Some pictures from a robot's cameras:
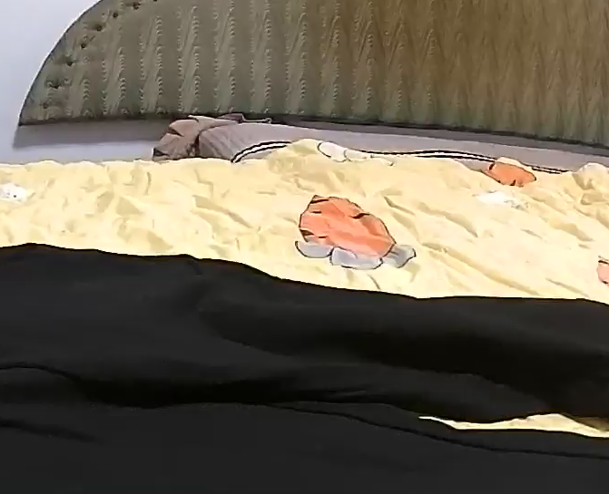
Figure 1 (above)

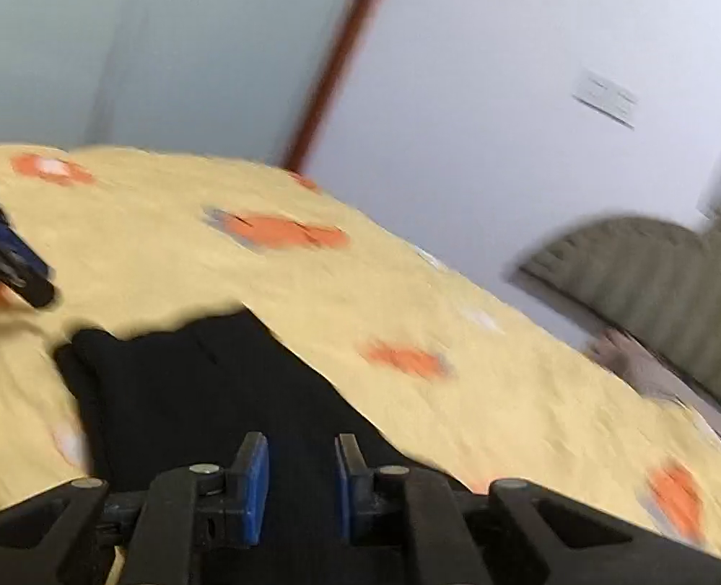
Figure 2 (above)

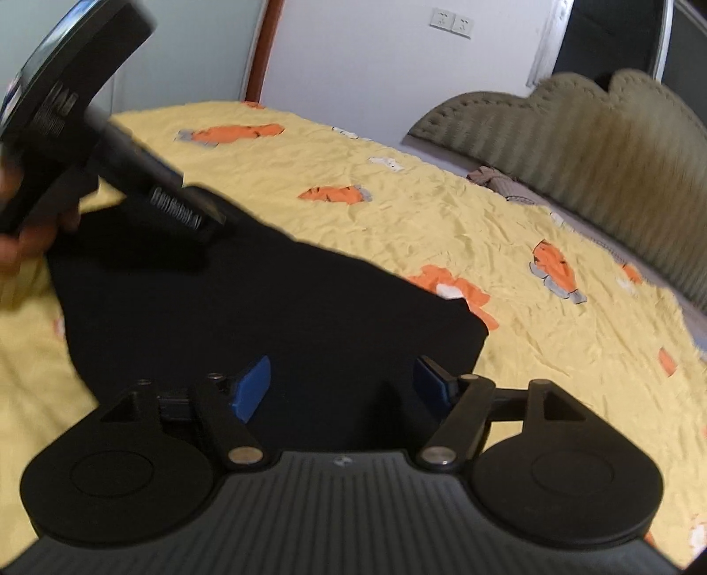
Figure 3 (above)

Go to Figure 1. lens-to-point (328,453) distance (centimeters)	29
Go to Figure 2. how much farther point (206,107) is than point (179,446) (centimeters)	109
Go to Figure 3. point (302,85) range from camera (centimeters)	115
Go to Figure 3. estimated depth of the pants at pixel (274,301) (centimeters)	19
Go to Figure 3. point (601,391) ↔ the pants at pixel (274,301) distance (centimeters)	28
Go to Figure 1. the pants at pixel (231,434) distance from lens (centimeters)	29
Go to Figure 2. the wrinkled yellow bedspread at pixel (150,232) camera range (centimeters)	46
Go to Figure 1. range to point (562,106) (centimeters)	173
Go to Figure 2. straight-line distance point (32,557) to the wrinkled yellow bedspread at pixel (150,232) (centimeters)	44
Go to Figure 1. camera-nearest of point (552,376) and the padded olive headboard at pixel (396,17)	point (552,376)
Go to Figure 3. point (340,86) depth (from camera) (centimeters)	112
